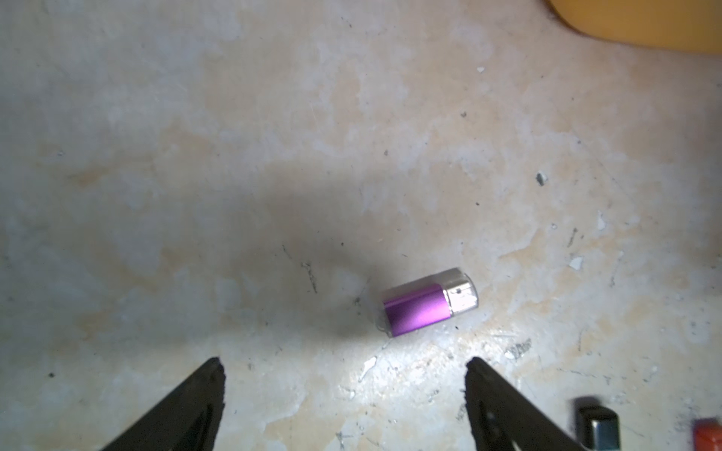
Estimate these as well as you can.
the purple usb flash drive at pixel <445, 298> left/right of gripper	right
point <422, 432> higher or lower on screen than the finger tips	lower
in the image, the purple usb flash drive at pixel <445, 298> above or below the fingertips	above
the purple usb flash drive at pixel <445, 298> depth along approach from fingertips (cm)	4
